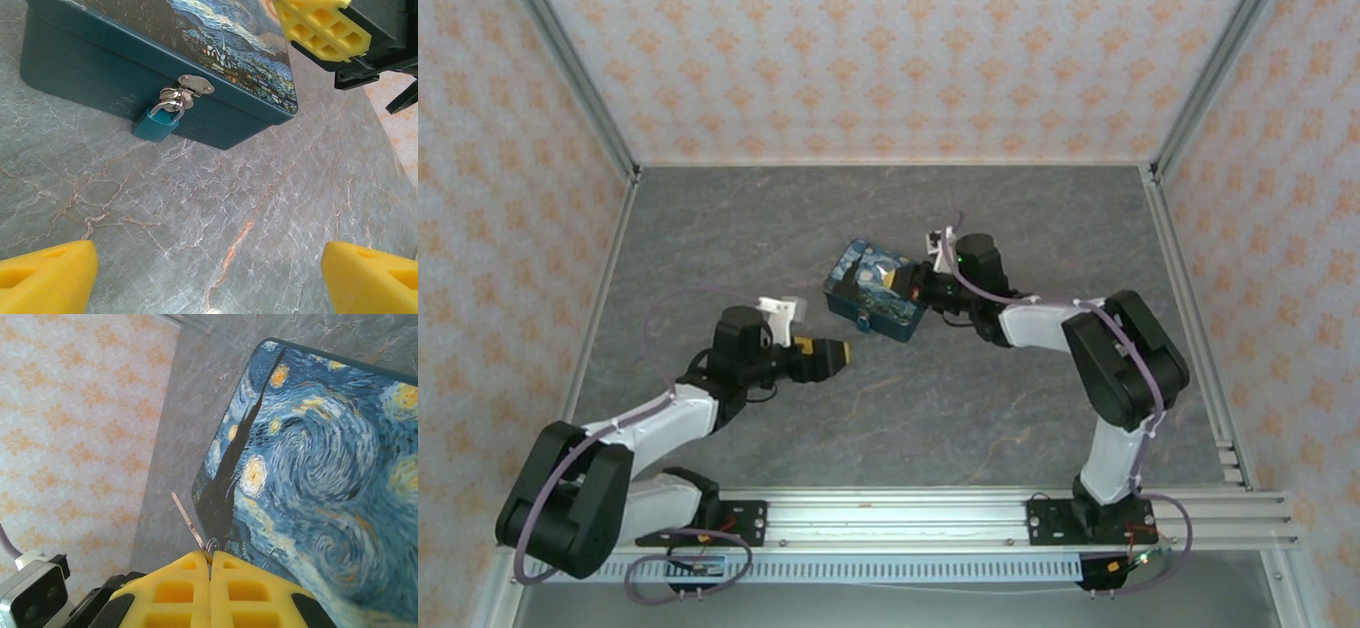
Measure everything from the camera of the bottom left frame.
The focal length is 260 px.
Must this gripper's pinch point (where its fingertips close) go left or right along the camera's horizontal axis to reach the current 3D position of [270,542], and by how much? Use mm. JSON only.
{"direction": "right", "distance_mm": 27}

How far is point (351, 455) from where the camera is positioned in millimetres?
92

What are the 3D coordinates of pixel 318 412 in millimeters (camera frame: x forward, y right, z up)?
(109, 46, 24)

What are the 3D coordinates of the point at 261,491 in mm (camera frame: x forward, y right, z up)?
(133, 26, -12)

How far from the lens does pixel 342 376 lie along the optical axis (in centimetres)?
10.1

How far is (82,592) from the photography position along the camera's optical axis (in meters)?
0.641

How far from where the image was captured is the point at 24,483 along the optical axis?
0.561m

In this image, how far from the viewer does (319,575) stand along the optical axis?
9.5 cm

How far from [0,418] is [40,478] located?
0.147 meters

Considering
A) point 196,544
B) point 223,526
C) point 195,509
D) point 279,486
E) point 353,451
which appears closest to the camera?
point 353,451

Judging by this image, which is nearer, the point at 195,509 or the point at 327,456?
the point at 327,456

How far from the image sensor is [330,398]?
10.5 centimetres

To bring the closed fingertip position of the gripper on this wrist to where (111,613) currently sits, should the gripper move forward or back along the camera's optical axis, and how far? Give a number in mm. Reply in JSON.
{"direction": "back", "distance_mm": 37}

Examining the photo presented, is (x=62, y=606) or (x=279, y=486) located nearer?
(x=279, y=486)

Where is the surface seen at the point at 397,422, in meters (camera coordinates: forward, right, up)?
(0.080, 0.059, 0.015)

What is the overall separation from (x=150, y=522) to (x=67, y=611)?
308mm

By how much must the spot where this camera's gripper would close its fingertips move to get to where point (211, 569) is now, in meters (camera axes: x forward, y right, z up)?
(-0.016, 0.000, 0.005)

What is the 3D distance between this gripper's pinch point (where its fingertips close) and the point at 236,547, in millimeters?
52

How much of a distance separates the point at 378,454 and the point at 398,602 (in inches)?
1.75

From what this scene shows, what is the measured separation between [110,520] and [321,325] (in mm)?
617

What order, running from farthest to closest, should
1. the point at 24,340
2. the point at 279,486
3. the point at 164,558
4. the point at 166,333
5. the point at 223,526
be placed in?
the point at 166,333 > the point at 24,340 > the point at 164,558 > the point at 223,526 > the point at 279,486

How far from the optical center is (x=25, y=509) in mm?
566

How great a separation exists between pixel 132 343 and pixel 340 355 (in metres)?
0.570

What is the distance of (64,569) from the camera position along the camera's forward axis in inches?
8.43

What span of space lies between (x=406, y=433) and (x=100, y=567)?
723mm

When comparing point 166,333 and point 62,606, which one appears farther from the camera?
point 166,333

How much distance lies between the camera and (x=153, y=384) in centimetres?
66.4
